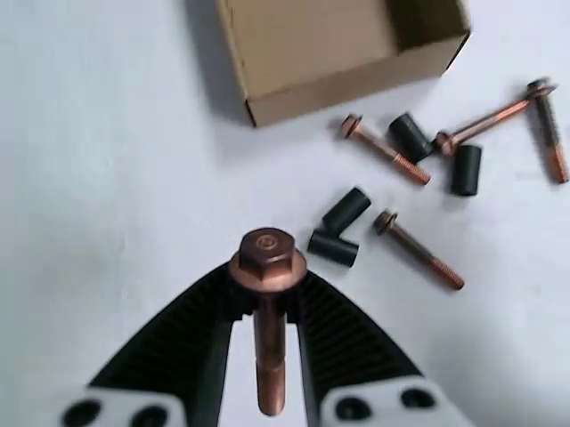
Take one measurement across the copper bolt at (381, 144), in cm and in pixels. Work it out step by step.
Real size ≈ 7.1 cm
Endpoints: (344, 121), (429, 175)
Size in pixels = √((429 - 344)² + (175 - 121)²) = 101 px
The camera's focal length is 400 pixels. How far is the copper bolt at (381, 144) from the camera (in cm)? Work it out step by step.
Distance = focal length · real size / size in pixels = 400 · 7.1 / 101 = 28.1 cm
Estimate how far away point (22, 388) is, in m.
0.285
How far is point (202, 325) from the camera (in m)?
0.099
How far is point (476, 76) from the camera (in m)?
0.286
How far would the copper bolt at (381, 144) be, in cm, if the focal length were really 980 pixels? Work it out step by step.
Distance = focal length · real size / size in pixels = 980 · 7.1 / 101 = 68.9 cm
